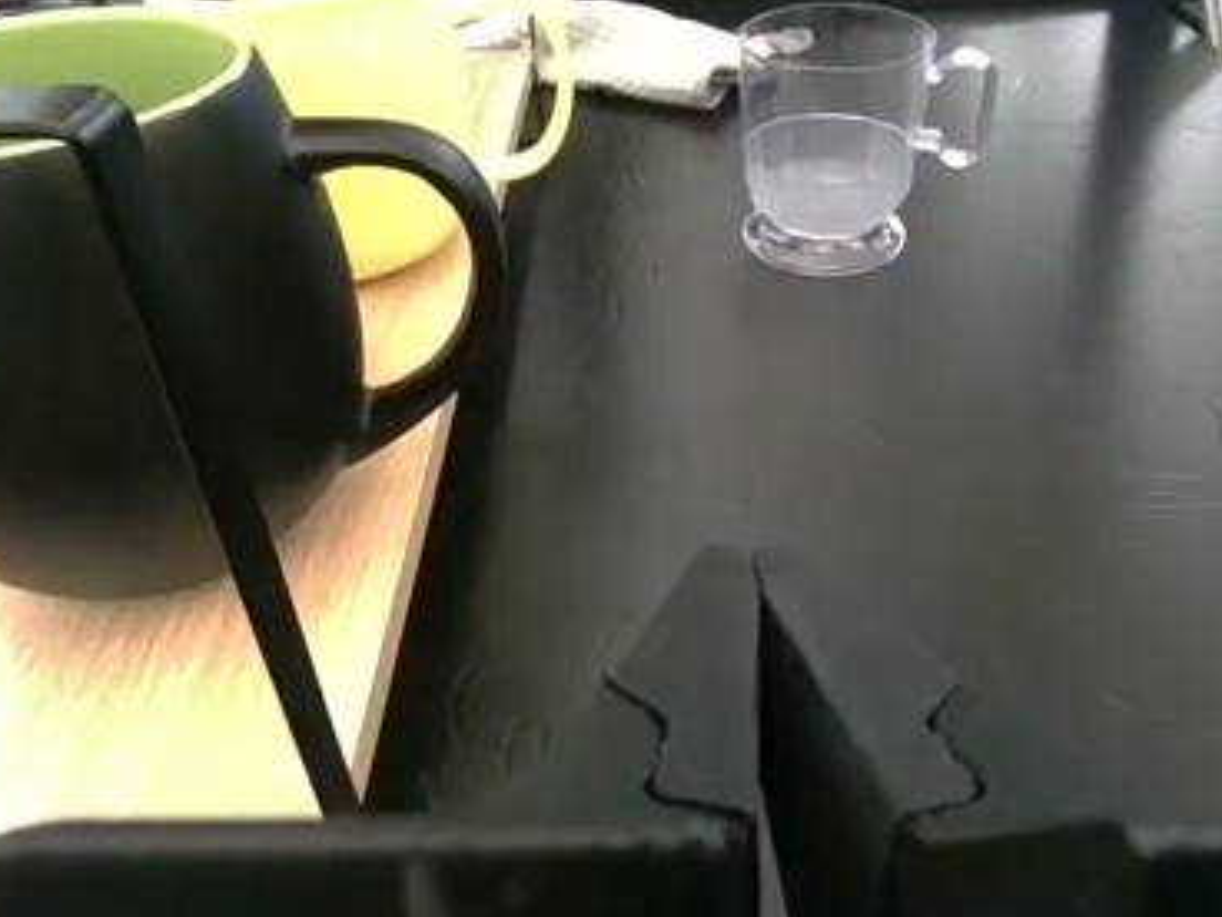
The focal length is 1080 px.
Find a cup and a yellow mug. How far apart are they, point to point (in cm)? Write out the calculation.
Cup: at (818, 224), depth ≈ 43.9 cm
Yellow mug: at (347, 8), depth ≈ 29.7 cm
Gap across the image ≈ 15.6 cm
Depth gap = 43.9 - 29.7 = 14.2 cm
Distance = √(gap across the image² + depth gap²) = √(15.6² + 14.2²) = 21.1 cm
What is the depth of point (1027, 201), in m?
0.487
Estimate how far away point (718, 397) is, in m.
0.378
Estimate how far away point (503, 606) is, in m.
0.307
